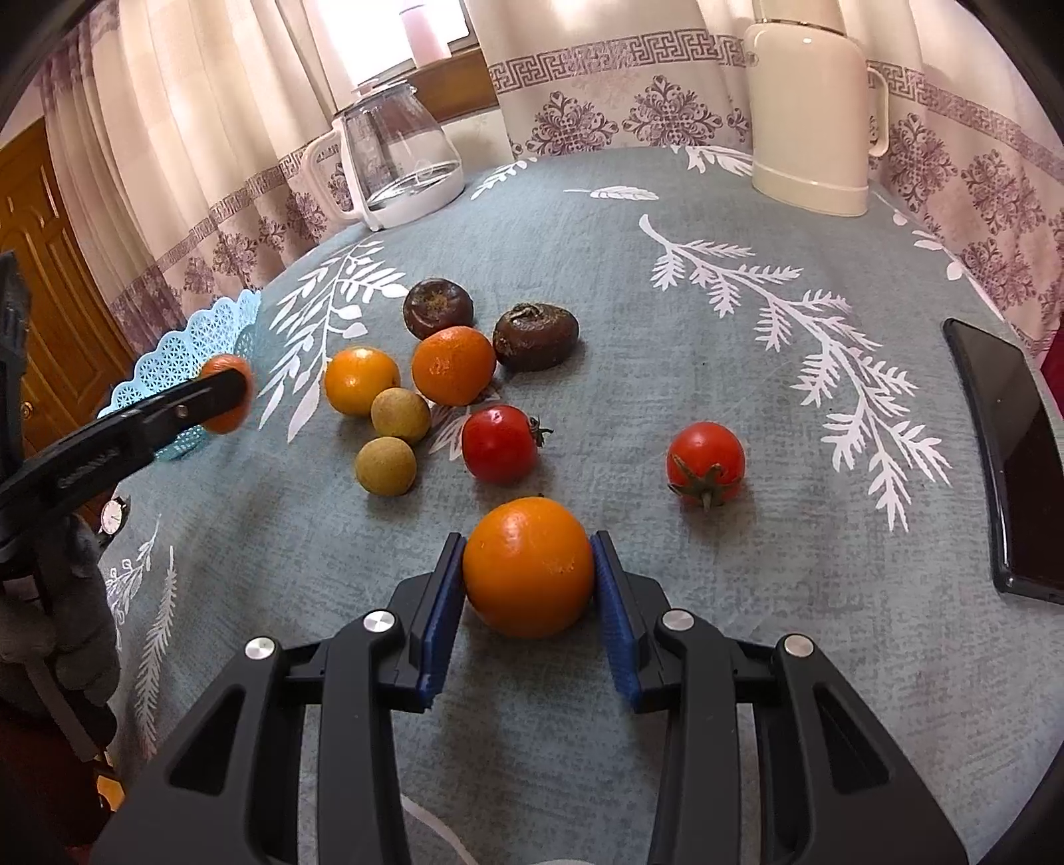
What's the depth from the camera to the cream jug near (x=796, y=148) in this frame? 22.9 cm
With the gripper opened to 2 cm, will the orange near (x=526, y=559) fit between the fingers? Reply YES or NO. NO
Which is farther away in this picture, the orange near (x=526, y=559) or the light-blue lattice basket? the light-blue lattice basket
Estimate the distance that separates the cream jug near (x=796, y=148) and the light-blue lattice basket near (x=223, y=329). 56.8 cm
